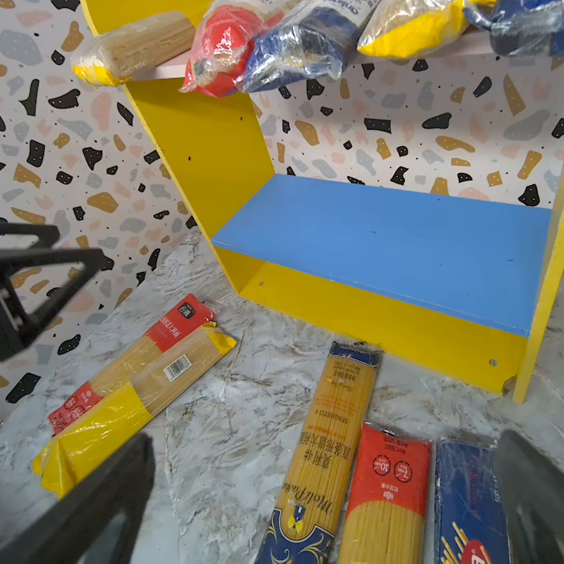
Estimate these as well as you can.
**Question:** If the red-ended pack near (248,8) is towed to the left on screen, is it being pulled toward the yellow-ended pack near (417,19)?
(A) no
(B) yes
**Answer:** (A) no

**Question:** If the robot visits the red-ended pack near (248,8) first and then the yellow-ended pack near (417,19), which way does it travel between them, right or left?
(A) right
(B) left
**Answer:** (A) right

